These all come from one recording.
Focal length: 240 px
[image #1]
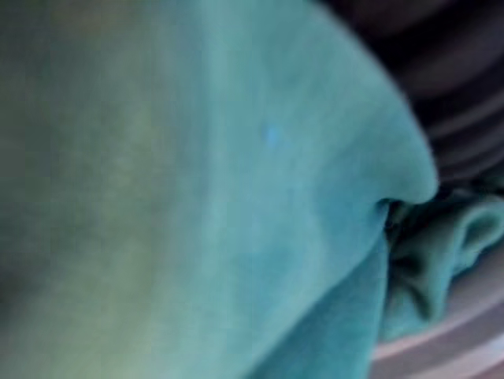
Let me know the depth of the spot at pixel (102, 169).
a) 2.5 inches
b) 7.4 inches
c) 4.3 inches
c) 4.3 inches
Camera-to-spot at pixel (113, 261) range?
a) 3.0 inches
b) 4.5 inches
b) 4.5 inches
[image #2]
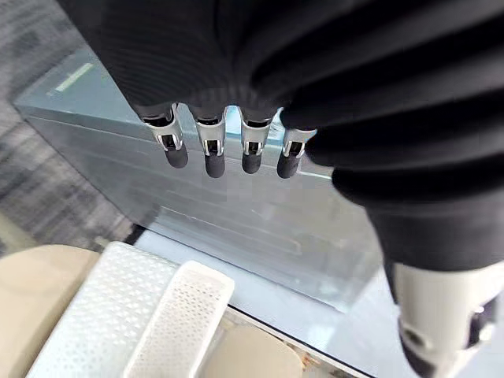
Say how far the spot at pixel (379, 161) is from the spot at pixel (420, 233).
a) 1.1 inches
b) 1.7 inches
a) 1.1 inches
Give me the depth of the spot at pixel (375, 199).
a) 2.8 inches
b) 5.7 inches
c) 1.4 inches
a) 2.8 inches
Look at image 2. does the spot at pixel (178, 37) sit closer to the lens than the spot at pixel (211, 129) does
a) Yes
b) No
a) Yes
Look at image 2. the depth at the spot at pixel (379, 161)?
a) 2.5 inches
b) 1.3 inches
a) 2.5 inches
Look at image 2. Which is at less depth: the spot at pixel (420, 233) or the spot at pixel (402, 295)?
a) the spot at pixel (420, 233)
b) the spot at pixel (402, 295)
a) the spot at pixel (420, 233)
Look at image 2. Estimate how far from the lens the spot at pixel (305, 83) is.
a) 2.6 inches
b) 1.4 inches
a) 2.6 inches
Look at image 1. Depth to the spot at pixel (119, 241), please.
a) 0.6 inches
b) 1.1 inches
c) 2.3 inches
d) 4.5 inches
d) 4.5 inches
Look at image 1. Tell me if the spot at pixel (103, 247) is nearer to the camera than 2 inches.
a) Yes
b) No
b) No
